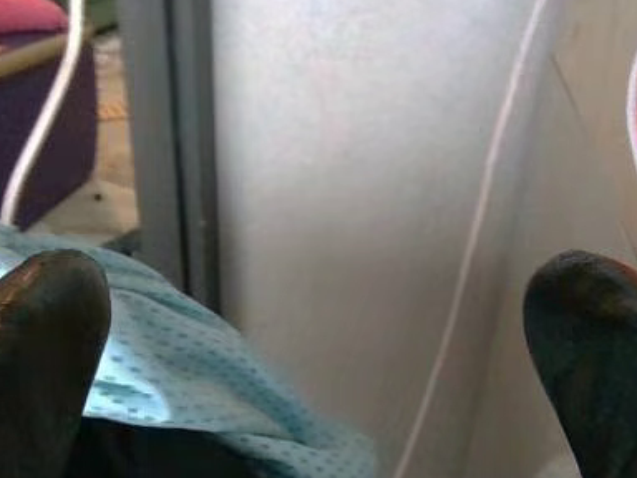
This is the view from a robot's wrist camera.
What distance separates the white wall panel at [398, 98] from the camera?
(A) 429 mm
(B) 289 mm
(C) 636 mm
(C) 636 mm

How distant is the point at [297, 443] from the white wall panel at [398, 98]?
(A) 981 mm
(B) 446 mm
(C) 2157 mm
(B) 446 mm

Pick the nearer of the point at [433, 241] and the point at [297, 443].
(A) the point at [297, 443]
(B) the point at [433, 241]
(A) the point at [297, 443]

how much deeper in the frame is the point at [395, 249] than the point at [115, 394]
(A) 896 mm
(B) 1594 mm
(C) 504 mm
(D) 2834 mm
(C) 504 mm

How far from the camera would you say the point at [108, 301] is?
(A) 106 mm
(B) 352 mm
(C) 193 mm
(A) 106 mm

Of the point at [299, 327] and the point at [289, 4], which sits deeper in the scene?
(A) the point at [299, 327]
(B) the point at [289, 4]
(A) the point at [299, 327]

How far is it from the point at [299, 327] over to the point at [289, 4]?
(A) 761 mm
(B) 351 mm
(B) 351 mm

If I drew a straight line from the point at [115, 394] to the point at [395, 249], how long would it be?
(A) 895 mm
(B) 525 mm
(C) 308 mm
(B) 525 mm

